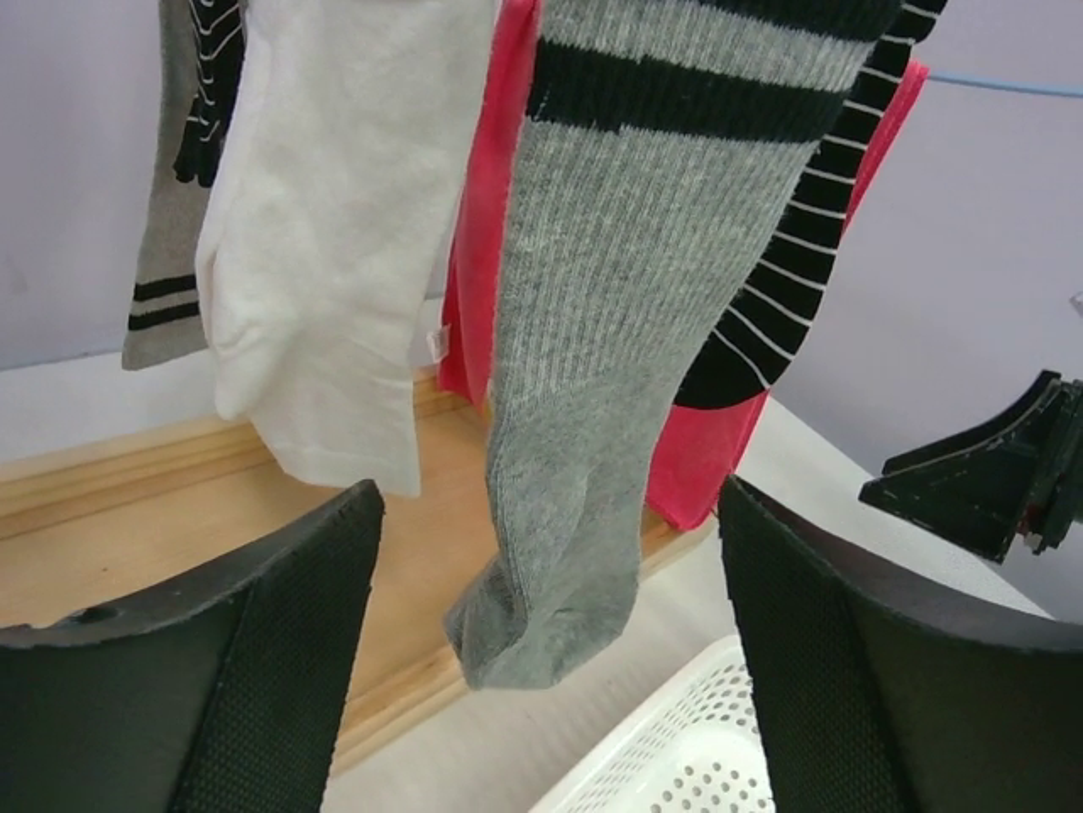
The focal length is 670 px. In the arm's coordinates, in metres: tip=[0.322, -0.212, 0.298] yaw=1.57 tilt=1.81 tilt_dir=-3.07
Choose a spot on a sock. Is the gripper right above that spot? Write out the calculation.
Sock: pixel (359, 100)
Going straight down, the gripper lands at: (543, 492)
Error right in the image ≈ -0.072 m
Error up in the image ≈ 0.106 m
Image right, in the arm's axes = (cos(yaw), sin(yaw)) = (cos(1.57), sin(1.57)) = (0.001, 1.000)
Image up, in the arm's axes = (-sin(yaw), cos(yaw)) = (-1.000, 0.001)
Move = error right × image right + error up × image up = -0.072 × (0.001, 1.000) + 0.106 × (-1.000, 0.001) = (-0.106, -0.072) m
Target = tip + move = (0.322, -0.212) + (-0.106, -0.072) = (0.216, -0.284) m
Distance to move = √((-0.106)² + (-0.072)²) = 0.128 m
Lined up (within 0.02 m)? 0.128 ≥ 0.02, so no
